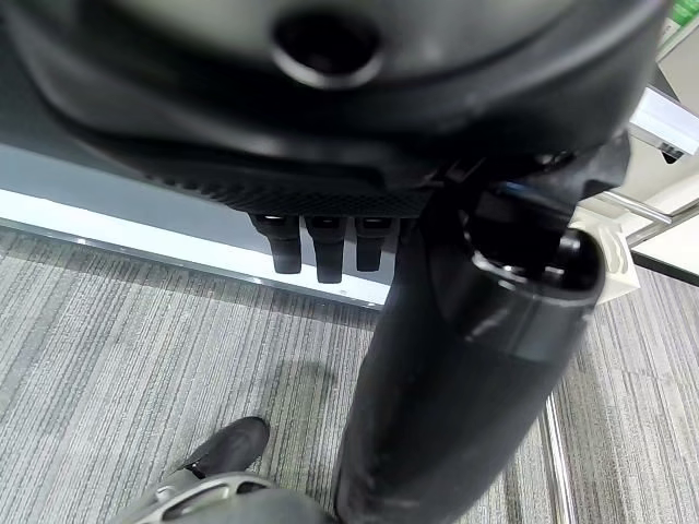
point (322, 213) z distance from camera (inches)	3.2
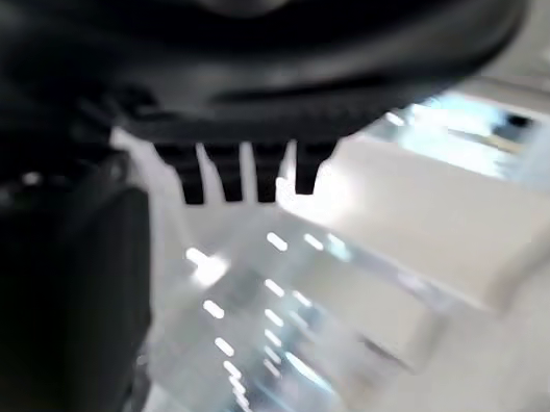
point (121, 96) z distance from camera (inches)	2.2
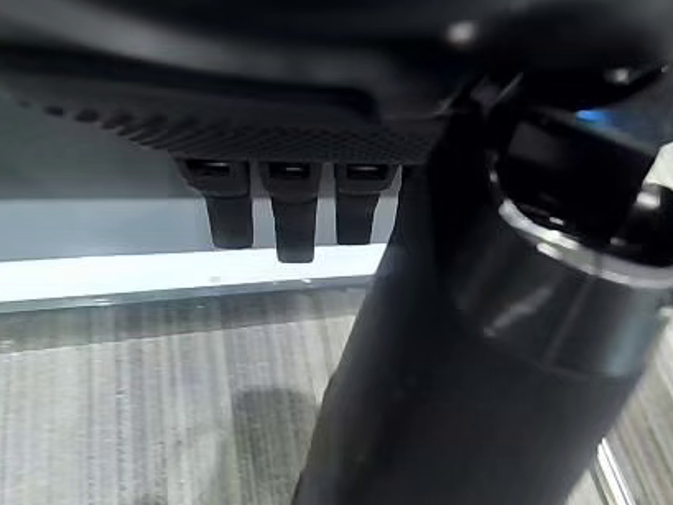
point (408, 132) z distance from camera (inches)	2.5
